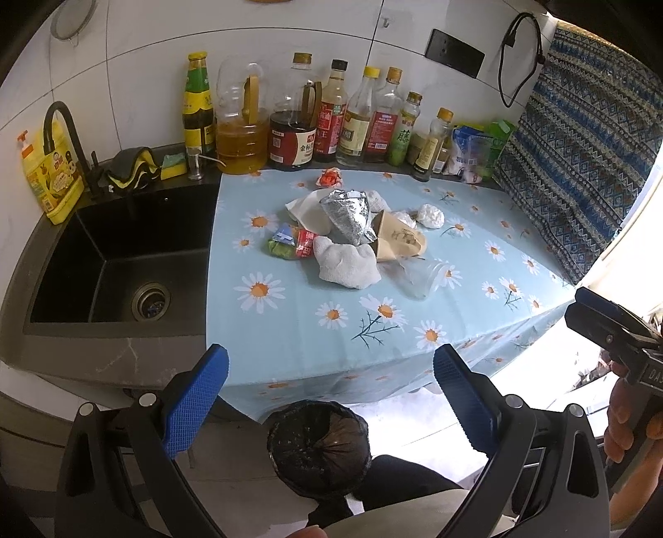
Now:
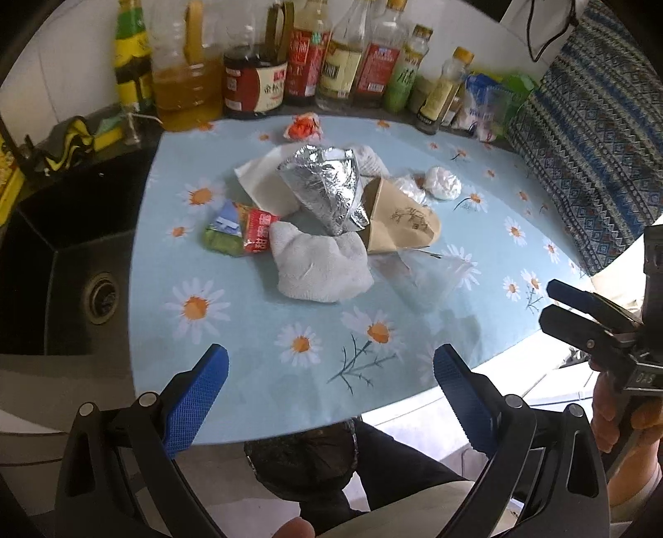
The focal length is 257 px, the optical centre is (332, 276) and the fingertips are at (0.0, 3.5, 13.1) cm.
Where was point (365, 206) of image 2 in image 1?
[374, 228]
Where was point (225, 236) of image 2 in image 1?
[282, 245]
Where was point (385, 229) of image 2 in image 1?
[388, 244]
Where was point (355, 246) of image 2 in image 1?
[368, 252]
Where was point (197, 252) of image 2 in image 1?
[259, 256]
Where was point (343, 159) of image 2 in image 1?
[359, 198]
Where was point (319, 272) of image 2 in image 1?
[346, 266]
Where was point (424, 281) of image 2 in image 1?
[418, 280]
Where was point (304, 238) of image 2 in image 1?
[336, 246]
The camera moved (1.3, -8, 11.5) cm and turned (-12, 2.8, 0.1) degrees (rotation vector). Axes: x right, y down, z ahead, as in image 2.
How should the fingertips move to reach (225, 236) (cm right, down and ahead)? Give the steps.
In image 1: (282, 245)
Lens distortion: small
Without the rotation = (282, 245) rotated by (12, -2.8, -0.1) degrees = (266, 188)
Shift in y = 188 - 236 = -48 px
Pixels from centre = 188 - 276 = -88 px
Depth = (focal length * move down - pixels from centre * move ahead) / shift = (257 * (-8) - (-88) * 11.5) / (-48) = (-2056 - (-1012)) / (-48) = -1044 / (-48) = 21.8 cm
Right of the camera: about -9.9 cm
Down from the camera: about -3.6 cm
From the fingertips = (right, down, depth) - fingertips = (-9.9, -3.6, 21.8) - (0.0, 3.5, 13.1) = (-9.9, -7.1, 8.7) cm
Would the fingertips close on that exact spot? no
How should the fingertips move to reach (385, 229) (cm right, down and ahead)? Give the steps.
In image 1: (388, 244)
Lens distortion: small
Without the rotation = (388, 244) rotated by (12, -2.8, -0.1) degrees = (377, 188)
Shift in y = 188 - 229 = -41 px
Pixels from centre = 188 - 276 = -88 px
Depth = (focal length * move down - pixels from centre * move ahead) / shift = (257 * (-8) - (-88) * 11.5) / (-41) = (-2056 - (-1012)) / (-41) = -1044 / (-41) = 25.5 cm
Right of the camera: about 5.4 cm
Down from the camera: about -4.8 cm
From the fingertips = (right, down, depth) - fingertips = (5.4, -4.8, 25.5) - (0.0, 3.5, 13.1) = (5.4, -8.3, 12.4) cm
Would the fingertips close on that exact spot? no
